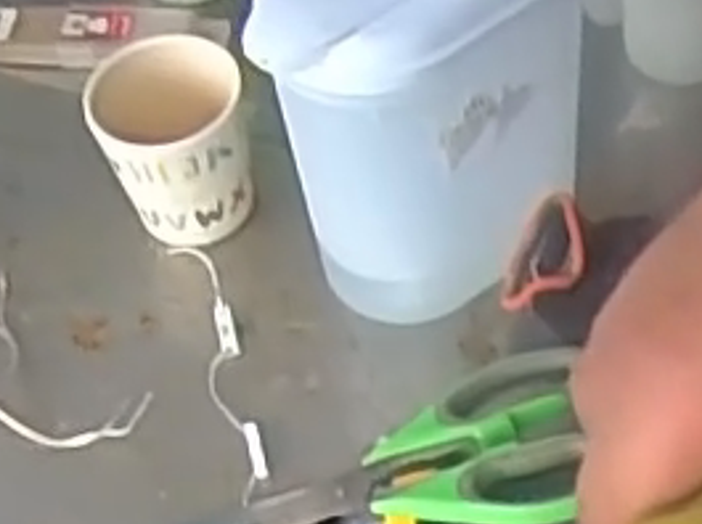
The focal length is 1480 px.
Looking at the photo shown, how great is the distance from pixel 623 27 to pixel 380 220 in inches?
6.59

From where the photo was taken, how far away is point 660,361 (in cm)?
18.8

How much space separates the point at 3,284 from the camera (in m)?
0.756

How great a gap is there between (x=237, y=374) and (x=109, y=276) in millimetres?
96

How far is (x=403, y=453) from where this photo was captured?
2.117 ft

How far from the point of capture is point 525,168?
656 mm

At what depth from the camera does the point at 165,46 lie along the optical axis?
715 mm

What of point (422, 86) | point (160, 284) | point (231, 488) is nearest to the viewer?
point (422, 86)

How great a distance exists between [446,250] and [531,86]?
0.322 feet

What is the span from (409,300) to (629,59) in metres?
0.168

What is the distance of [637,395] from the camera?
0.189 meters

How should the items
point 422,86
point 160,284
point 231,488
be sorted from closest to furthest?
point 422,86 → point 231,488 → point 160,284

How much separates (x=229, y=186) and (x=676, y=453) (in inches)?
21.59

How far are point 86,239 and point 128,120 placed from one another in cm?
7.9

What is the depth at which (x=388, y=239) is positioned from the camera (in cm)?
66.8

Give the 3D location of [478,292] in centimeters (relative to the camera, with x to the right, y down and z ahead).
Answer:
(6.1, 1.5, 70.2)

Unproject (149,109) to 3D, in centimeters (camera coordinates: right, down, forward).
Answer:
(-9.7, -7.3, 72.2)

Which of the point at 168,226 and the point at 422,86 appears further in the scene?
the point at 168,226

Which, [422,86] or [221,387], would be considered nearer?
[422,86]

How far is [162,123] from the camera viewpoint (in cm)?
72.8

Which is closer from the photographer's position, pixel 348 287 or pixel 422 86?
pixel 422 86

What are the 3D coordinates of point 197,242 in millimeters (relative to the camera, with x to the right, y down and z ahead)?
(-77, -10, 751)

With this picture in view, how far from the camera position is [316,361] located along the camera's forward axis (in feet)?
2.326
